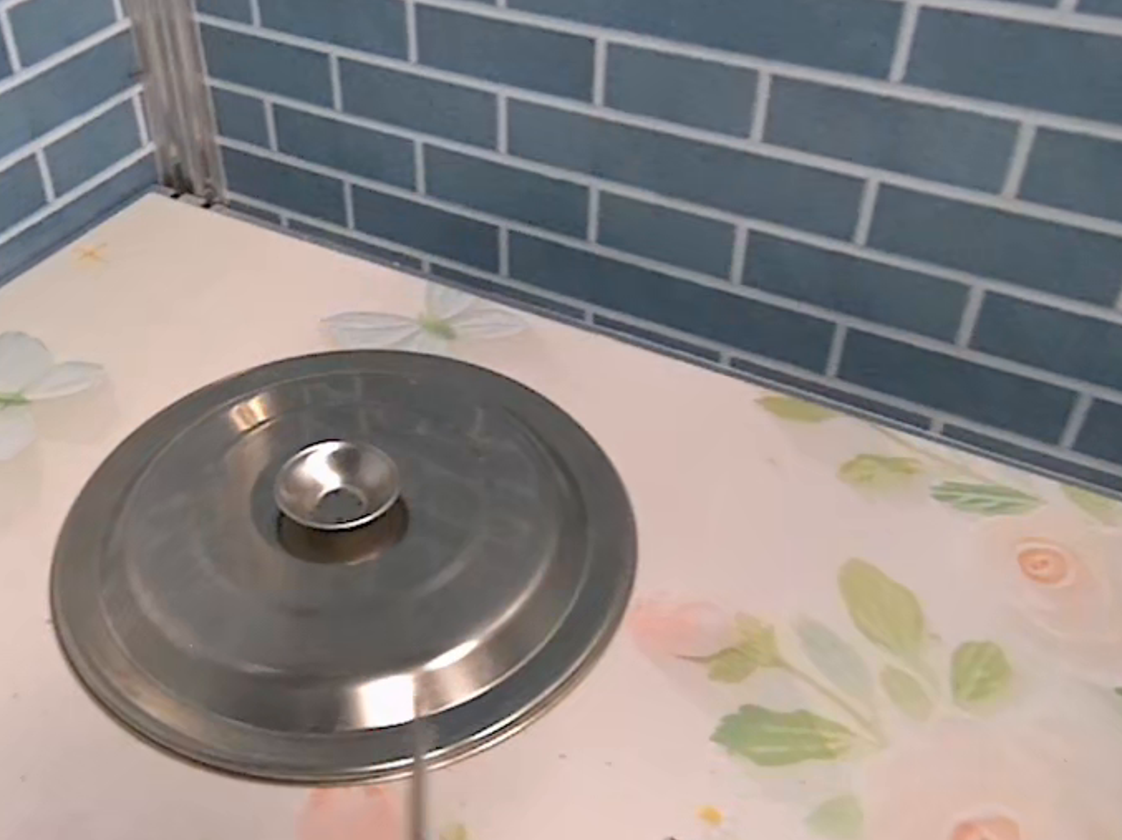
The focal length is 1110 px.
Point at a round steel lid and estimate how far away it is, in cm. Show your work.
Pixel: (338, 587)
Edges: (53, 566), (632, 566)
Size in the image = 632 - 53 = 579 px
Physical size: about 25.4 cm
Depth = focal length * physical size / size in the image = 1110 * 25.4 / 579 = 48.7 cm
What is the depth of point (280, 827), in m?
0.406
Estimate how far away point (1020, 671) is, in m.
0.441
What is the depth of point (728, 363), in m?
0.653
